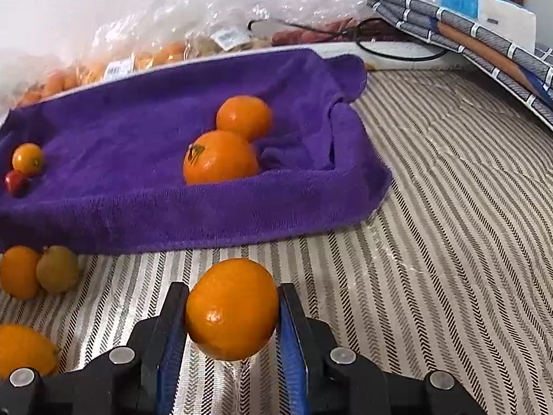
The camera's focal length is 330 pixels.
**Question:** Can you estimate how wide the smaller orange actually is (inches)?
**Answer:** I'd put it at 1.2 in.

**Question:** Estimate how far from the lens the smaller orange is. Measure in inches.
**Answer:** I'd say 3.8 in.

